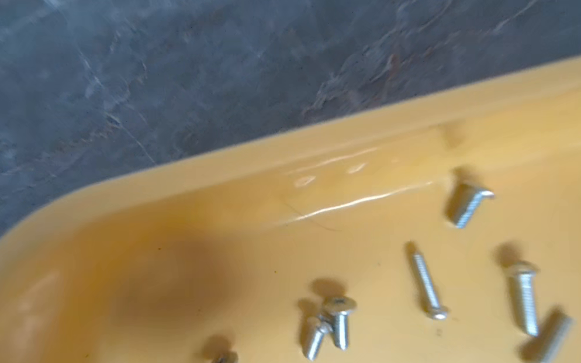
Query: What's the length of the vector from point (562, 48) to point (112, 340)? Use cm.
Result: approximately 19.6 cm
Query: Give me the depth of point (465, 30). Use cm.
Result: approximately 15.8 cm
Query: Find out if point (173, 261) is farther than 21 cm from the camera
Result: nope
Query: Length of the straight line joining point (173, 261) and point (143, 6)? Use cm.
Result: approximately 8.8 cm
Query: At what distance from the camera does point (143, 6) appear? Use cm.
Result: approximately 14.4 cm
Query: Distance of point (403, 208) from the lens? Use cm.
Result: approximately 14.4 cm
